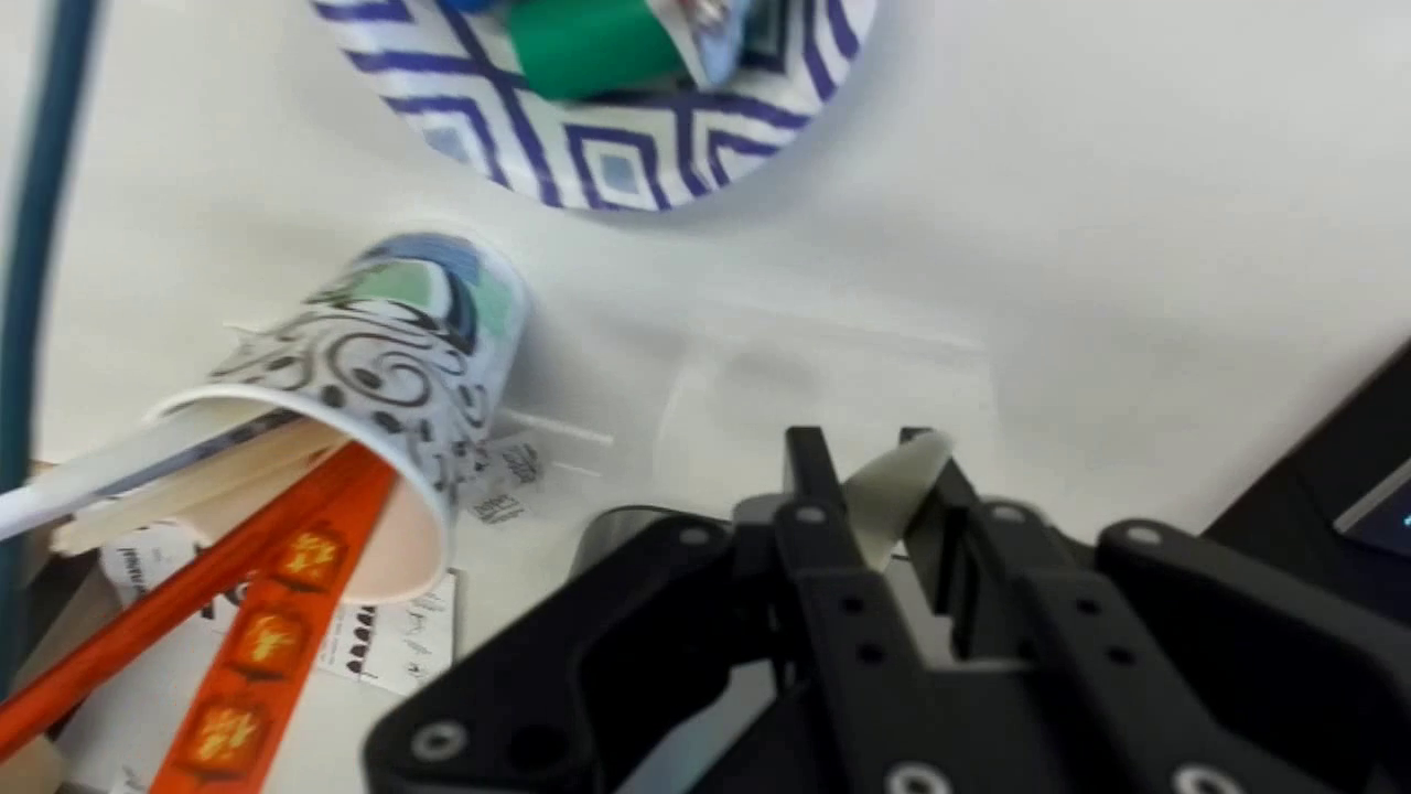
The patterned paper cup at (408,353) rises 4.3 in from the table.
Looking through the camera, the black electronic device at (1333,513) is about 11.0 in away.
